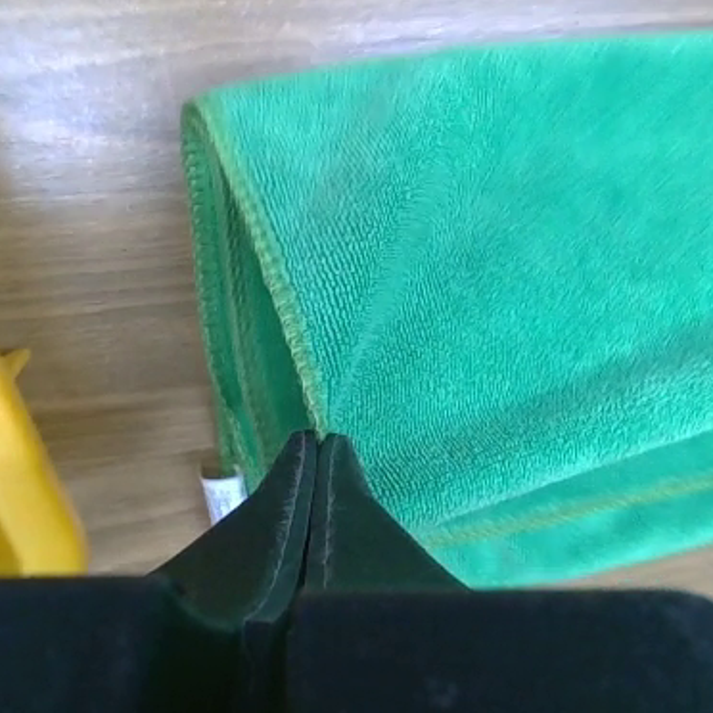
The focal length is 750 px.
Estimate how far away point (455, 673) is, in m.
0.031
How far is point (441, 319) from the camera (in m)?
0.166
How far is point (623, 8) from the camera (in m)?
0.221
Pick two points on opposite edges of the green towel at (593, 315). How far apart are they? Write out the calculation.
Physical span ≈ 16.5 cm
Edges: (568, 41), (616, 564)
Span in pixels = √((616 − 568)² + (564 − 41)²) = 525 px
